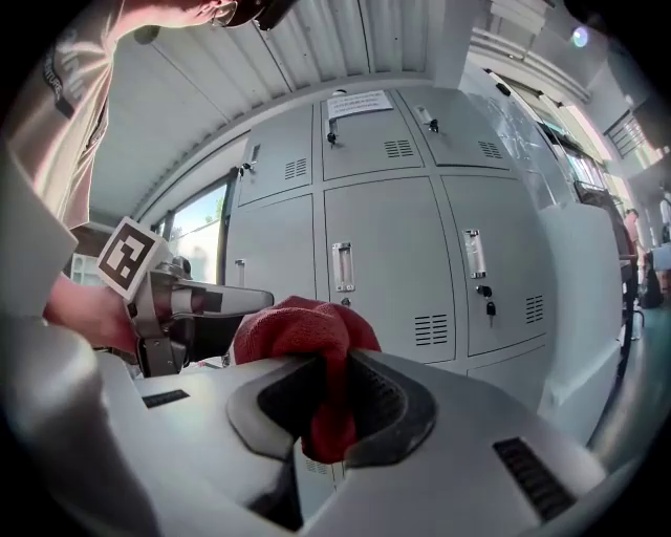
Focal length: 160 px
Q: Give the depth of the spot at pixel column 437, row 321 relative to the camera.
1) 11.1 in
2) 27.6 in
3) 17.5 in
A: 1
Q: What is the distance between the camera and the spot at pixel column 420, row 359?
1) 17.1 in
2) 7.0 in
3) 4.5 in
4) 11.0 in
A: 4
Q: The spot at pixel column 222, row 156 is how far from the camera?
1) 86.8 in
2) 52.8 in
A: 2
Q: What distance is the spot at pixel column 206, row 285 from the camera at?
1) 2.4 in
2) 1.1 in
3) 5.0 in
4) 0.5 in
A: 3
